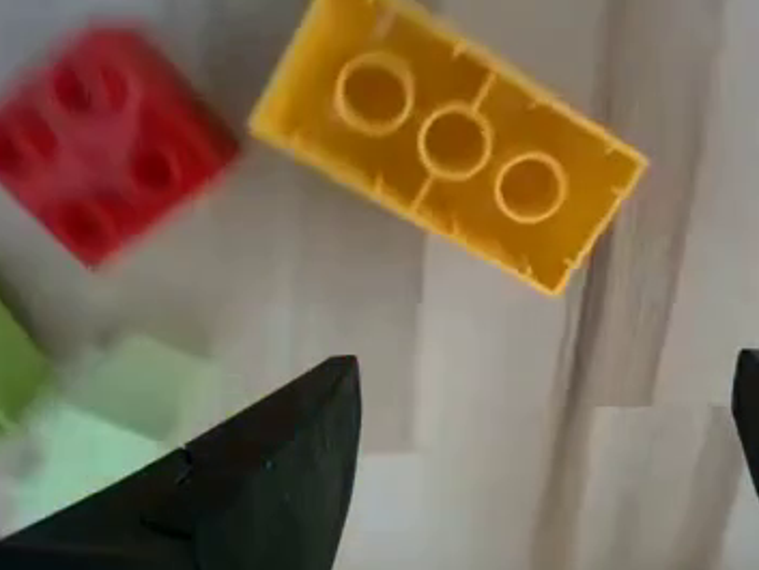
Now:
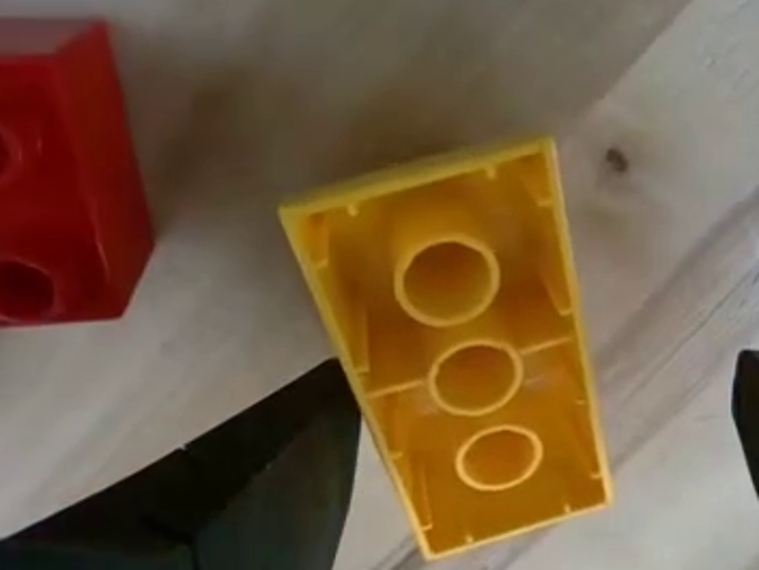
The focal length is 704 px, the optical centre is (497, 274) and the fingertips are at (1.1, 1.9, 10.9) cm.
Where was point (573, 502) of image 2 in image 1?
[616, 182]
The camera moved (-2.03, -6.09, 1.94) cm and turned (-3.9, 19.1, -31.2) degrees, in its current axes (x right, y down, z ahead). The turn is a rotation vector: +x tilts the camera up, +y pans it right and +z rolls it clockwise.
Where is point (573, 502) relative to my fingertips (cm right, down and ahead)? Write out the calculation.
Match in image 1: (616, 182)
Lens distortion: small
With the camera's turn undone = (616, 182) rotated by (3.9, -19.1, 31.2) degrees = (434, 148)
Shift in y = 148 - 502 = -354 px
Pixels from centre = 148 - 274 = -126 px
Depth = (focal length * move down - pixels from centre * move ahead) / shift = (704 * (-6.09) - (-126) * 1.94) / (-354) = (-4287.36 - (-244.44)) / (-354) = -4042.92 / (-354) = 11.4 cm
Right of the camera = (x - centre x) * depth / focal length = (573 - 497) * 11.4 / 704 = 1.2 cm
Down from the camera = (y - centre y) * depth / focal length = (502 - 274) * 11.4 / 704 = 3.7 cm
From the fingertips = (right, down, depth) - fingertips = (1.2, 3.7, 11.4) - (1.1, 1.9, 10.9) = (0.1, 1.8, 0.5) cm
Would the fingertips close on that exact spot? no
